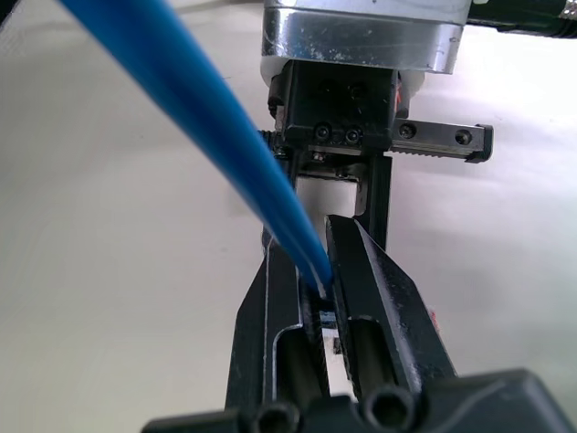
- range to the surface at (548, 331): 15.3 cm
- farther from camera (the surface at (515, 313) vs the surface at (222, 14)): The surface at (222, 14)
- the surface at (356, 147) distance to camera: 11.6 cm
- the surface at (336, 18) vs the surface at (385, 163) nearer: The surface at (336, 18)
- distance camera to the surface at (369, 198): 12.5 cm
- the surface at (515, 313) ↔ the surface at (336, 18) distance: 14.2 cm
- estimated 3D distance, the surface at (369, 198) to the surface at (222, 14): 15.8 cm
